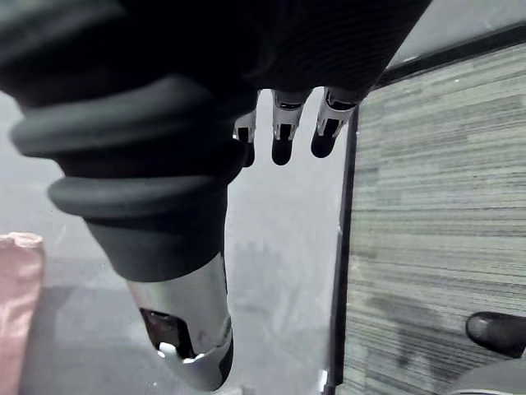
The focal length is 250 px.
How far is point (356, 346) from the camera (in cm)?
59.0
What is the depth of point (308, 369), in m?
0.52
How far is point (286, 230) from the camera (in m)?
0.49
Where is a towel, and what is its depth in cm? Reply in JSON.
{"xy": [17, 288], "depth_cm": 20.5}
